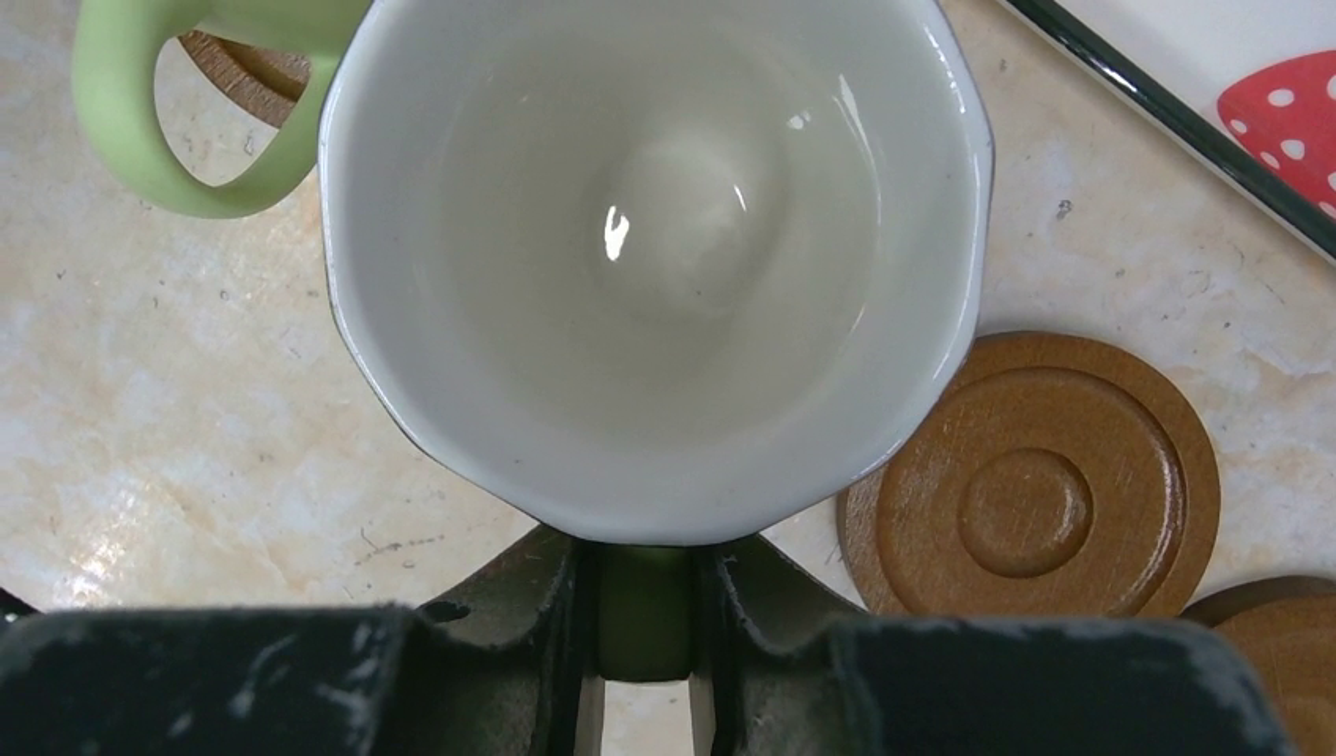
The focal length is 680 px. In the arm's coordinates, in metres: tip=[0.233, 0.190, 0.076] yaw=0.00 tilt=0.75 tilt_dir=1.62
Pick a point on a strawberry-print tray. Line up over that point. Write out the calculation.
Strawberry-print tray: at (1221, 63)
Spot straight below the gripper: (650, 476)
Error right in the picture ≈ 0.153 m
Error up in the picture ≈ 0.104 m
Picture right, in the arm's axes = (cos(yaw), sin(yaw)) = (cos(0.00), sin(0.00)) = (1.000, 0.000)
Picture up, in the arm's axes = (-sin(yaw), cos(yaw)) = (0.000, 1.000)
Move = error right × picture right + error up × picture up = 0.153 × (1.000, 0.000) + 0.104 × (0.000, 1.000) = (0.153, 0.104) m
Goal = tip + move = (0.233, 0.190) + (0.153, 0.104) = (0.386, 0.294) m
Distance to move = √(0.153² + 0.104²) = 0.185 m
Lined up already (within 0.02 m)? 0.185 ≥ 0.02, so no
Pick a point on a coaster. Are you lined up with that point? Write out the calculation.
Coaster: at (1037, 511)
Spot straight below the gripper: (650, 476)
Error right in the picture ≈ 0.113 m
Error up in the picture ≈ -0.024 m
Picture right, in the arm's axes = (cos(yaw), sin(yaw)) = (cos(0.00), sin(0.00)) = (1.000, 0.000)
Picture up, in the arm's axes = (-sin(yaw), cos(yaw)) = (0.000, 1.000)
Move = error right × picture right + error up × picture up = 0.113 × (1.000, 0.000) + (-0.024) × (0.000, 1.000) = (0.113, -0.024) m
Goal = tip + move = (0.233, 0.190) + (0.113, -0.024) = (0.346, 0.166) m
Distance to move = √(0.113² + (-0.024)²) = 0.116 m
Lined up (within 0.02 m)? 0.116 ≥ 0.02, so no
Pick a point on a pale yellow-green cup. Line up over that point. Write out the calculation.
Pale yellow-green cup: at (123, 137)
Spot straight below the gripper: (650, 476)
Error right in the picture ≈ -0.085 m
Error up in the picture ≈ 0.064 m
Picture right, in the arm's axes = (cos(yaw), sin(yaw)) = (cos(0.00), sin(0.00)) = (1.000, 0.000)
Picture up, in the arm's axes = (-sin(yaw), cos(yaw)) = (0.000, 1.000)
Move = error right × picture right + error up × picture up = -0.085 × (1.000, 0.000) + 0.064 × (0.000, 1.000) = (-0.085, 0.064) m
Goal = tip + move = (0.233, 0.190) + (-0.085, 0.064) = (0.148, 0.254) m
Distance to move = √((-0.085)² + 0.064²) = 0.106 m
Lined up already (within 0.02 m)? 0.106 ≥ 0.02, so no
